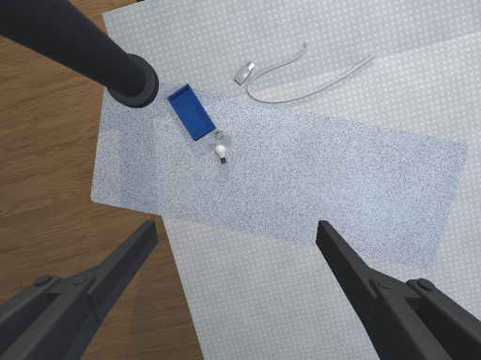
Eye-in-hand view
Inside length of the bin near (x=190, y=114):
84 millimeters
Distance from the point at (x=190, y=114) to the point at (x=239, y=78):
112 millimeters
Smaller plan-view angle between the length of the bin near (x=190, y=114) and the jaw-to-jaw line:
58 deg
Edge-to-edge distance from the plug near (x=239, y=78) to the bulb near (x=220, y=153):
116 millimeters
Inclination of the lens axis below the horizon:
85 deg
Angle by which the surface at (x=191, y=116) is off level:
0 deg
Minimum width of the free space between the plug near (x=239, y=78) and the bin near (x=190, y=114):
75 millimeters
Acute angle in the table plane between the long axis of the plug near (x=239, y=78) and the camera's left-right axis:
50 deg
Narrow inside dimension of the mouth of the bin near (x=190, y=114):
41 millimeters
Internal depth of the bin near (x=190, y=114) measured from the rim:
14 millimeters
